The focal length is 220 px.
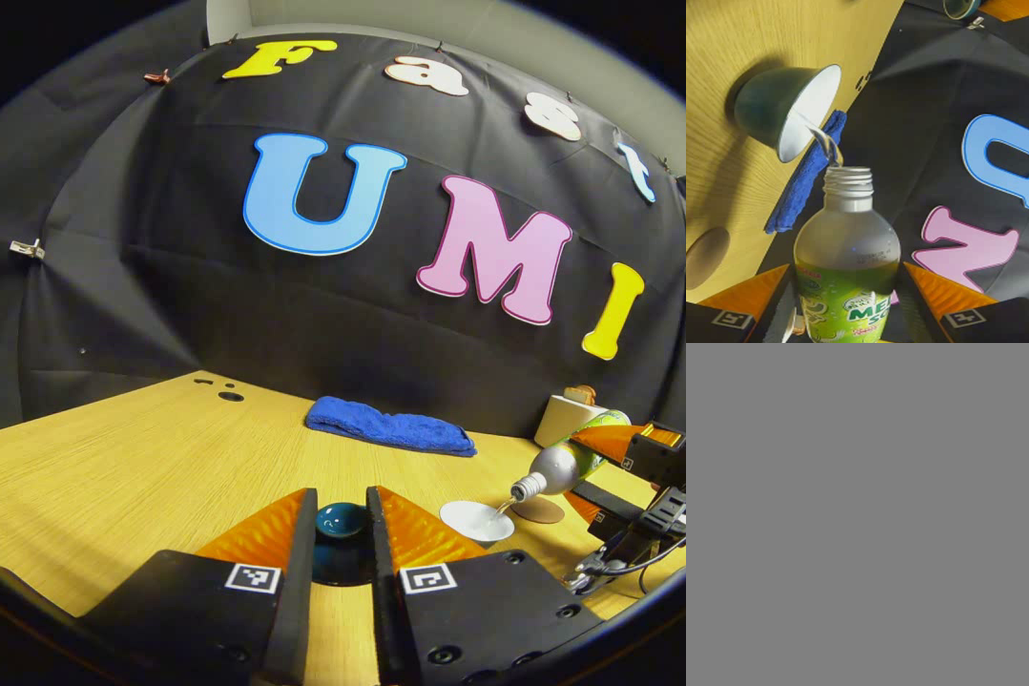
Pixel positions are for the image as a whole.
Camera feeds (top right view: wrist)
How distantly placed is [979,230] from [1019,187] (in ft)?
0.623

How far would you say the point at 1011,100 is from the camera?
20.38 inches

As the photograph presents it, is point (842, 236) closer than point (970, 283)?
Yes

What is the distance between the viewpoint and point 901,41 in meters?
0.559

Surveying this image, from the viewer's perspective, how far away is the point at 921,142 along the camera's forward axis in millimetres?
538

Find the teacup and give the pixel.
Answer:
(786, 110)

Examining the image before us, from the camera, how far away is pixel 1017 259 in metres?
0.450

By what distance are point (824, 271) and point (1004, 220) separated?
1.840 ft

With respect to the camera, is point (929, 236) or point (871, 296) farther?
point (929, 236)

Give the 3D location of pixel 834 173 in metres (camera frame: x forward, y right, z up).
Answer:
(0.119, -0.012, -0.001)

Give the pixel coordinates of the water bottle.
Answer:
(848,256)

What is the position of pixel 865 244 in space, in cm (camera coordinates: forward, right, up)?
(10.8, 0.5, -4.2)

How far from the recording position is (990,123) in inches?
19.91

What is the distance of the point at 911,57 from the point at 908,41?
0.065m

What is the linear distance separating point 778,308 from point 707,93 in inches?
5.38

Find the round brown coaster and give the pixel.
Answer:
(703, 256)

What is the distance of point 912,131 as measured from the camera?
0.548 m

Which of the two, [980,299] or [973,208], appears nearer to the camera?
[980,299]

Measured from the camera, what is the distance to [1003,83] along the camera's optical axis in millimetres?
520

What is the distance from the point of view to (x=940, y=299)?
8.5 centimetres
